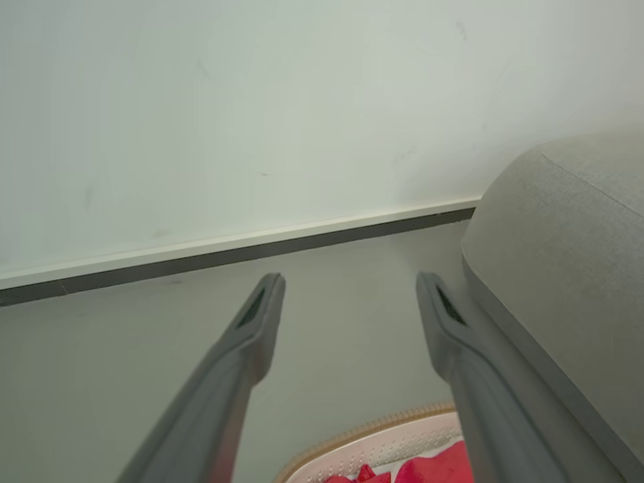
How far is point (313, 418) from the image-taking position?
474mm

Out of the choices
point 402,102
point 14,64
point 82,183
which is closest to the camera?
point 14,64

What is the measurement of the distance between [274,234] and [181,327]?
0.249 m

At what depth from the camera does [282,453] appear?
437 millimetres

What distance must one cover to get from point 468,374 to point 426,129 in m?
0.669

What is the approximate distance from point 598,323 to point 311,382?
1.337ft

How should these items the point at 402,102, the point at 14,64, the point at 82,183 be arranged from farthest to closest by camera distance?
1. the point at 402,102
2. the point at 82,183
3. the point at 14,64

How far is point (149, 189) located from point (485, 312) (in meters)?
0.652

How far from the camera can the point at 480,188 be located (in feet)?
2.687

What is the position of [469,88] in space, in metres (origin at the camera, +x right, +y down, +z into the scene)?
(0.290, -0.301, 0.629)

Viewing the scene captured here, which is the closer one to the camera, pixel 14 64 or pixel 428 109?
pixel 14 64

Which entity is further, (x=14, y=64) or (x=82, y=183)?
(x=82, y=183)

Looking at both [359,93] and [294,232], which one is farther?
[294,232]

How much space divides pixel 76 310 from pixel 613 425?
85.7cm

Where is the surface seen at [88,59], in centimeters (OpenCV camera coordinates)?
(-29.8, -23.2, 42.9)

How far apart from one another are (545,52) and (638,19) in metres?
0.254

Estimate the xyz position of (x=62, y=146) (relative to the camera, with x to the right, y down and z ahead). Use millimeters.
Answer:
(-370, -136, 481)

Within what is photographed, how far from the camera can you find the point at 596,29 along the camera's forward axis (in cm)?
62.7

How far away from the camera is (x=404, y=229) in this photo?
2.718 ft

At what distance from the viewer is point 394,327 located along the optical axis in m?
0.607

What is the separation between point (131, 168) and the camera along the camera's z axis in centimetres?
53.1

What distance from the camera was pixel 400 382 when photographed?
0.522 m

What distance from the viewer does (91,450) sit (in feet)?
1.414
